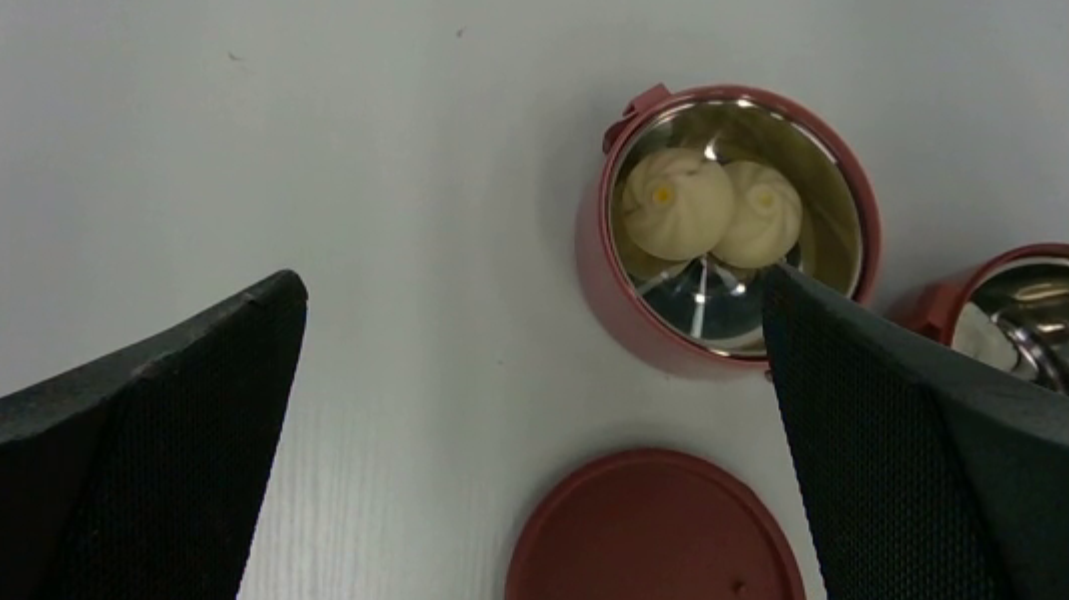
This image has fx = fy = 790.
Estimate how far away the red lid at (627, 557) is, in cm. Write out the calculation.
Real size ~ 13.8 cm
Edge pixels: (513, 557), (791, 557)
Size in the image = 791 - 513 = 278 px
Distance from the camera = focal length * real size / size in the image = 790 * 13.8 / 278 = 39.2 cm
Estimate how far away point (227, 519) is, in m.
0.112
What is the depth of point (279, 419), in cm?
13.6
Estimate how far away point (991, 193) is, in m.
0.476
